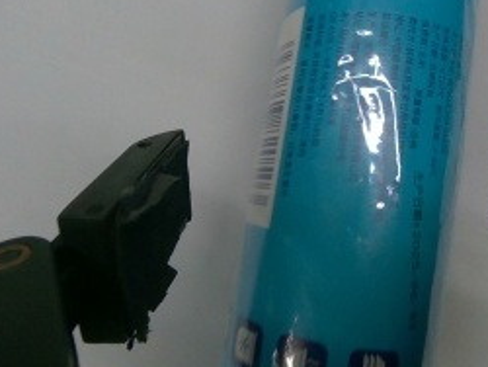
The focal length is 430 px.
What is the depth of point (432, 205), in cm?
10.1
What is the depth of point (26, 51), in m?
0.175
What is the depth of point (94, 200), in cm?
6.8
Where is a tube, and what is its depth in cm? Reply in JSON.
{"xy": [362, 153], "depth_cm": 10.1}
